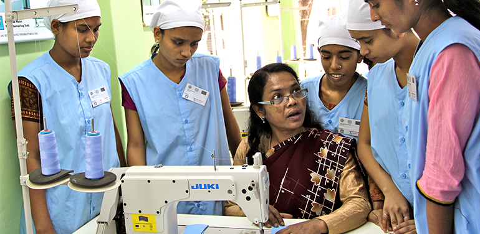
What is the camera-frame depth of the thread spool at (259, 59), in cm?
464.5
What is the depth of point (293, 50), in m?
5.645
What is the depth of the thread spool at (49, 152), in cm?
110.1
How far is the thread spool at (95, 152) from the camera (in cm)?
106.0
